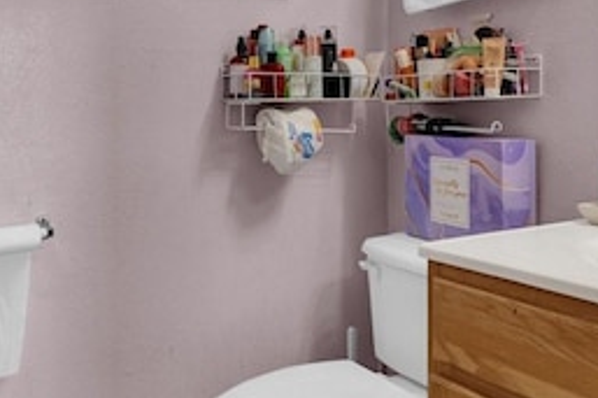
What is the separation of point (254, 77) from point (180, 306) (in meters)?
0.63

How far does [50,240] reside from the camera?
1556 millimetres

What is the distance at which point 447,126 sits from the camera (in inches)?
68.2

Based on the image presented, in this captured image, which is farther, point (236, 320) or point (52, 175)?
point (236, 320)

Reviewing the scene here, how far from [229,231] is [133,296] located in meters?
0.30

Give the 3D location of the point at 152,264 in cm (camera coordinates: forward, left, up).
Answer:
(170, 38, -16)

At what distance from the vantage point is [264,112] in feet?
5.75

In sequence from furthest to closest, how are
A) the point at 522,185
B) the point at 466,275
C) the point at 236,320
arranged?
the point at 236,320 > the point at 522,185 > the point at 466,275

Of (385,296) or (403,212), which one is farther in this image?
(403,212)

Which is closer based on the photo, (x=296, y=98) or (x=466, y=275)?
(x=466, y=275)

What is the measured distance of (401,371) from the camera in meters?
1.63

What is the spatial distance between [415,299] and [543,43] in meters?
0.70

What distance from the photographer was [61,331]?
5.22ft

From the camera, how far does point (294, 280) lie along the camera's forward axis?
1926 mm

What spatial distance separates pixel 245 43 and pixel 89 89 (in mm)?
429

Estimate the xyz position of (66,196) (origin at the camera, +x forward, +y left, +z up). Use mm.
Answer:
(1566, 554, 10)

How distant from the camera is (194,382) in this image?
1.79 metres

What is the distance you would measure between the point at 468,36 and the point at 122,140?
96 centimetres

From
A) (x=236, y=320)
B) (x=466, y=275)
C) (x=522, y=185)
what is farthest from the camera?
(x=236, y=320)

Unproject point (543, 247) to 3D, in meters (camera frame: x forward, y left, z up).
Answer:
(1.08, -0.41, -0.08)

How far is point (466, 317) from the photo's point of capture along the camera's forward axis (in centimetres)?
104

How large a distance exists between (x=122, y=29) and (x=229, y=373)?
97 centimetres

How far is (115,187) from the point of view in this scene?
5.34 ft
